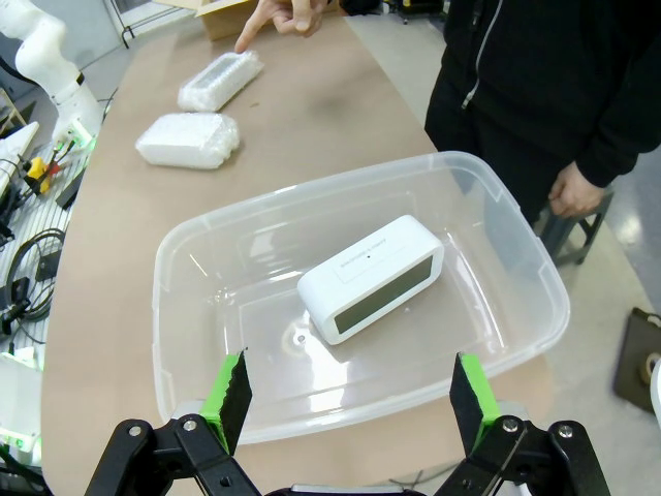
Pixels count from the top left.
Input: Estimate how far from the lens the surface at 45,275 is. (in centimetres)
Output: about 66.1 centimetres
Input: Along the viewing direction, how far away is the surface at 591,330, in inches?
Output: about 45.5 inches
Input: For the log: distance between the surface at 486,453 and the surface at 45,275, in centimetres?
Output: about 88.8 centimetres
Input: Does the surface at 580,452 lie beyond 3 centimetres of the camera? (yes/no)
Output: yes
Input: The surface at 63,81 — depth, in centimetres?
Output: about 73.3 centimetres
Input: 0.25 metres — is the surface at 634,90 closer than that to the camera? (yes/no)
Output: no
